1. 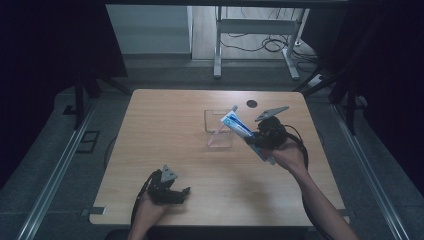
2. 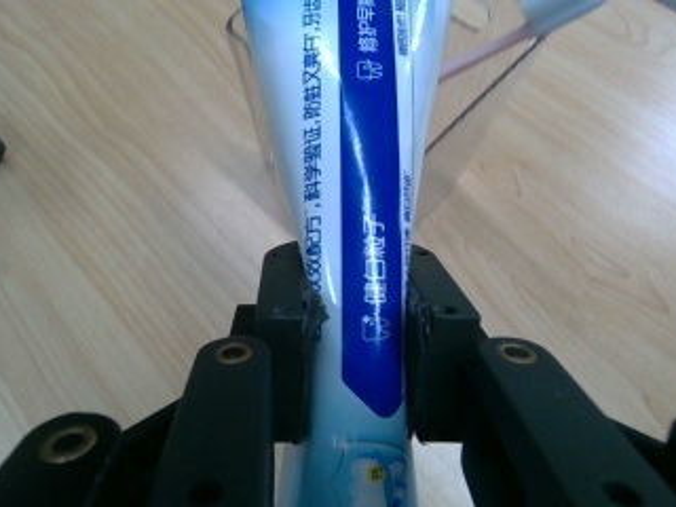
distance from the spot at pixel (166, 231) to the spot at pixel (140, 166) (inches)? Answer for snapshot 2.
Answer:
2.1 inches
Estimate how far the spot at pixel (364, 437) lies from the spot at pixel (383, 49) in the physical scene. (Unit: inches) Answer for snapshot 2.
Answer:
2.8 inches
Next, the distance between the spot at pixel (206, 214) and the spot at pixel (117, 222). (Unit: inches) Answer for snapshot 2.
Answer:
2.2 inches
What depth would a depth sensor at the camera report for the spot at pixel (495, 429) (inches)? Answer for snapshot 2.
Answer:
2.6 inches
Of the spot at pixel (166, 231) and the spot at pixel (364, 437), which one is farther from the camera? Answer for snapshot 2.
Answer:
The spot at pixel (166, 231)
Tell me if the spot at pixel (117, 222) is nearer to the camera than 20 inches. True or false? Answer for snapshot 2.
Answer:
True
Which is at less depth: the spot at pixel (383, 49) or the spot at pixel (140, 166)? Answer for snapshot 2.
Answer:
The spot at pixel (383, 49)
